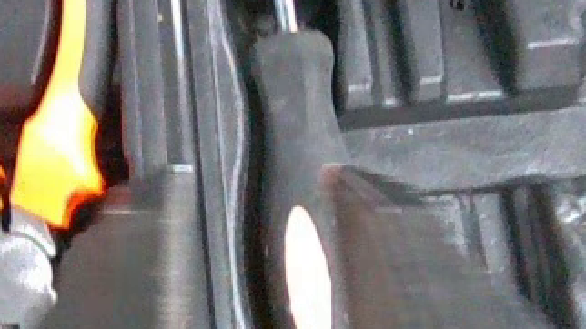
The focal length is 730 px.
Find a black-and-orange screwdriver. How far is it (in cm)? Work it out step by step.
Location: (292, 59)
Edge pixels: (253, 73), (331, 67)
Size in the image = √((331 − 253)² + (73 − 67)²) = 78 px
True size ≈ 1.7 cm
Depth = focal length × true size ÷ size in the image = 730 × 1.7 ÷ 78 = 15.9 cm
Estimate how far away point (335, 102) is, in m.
0.158
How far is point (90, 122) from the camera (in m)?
0.149
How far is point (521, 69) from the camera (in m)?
0.154
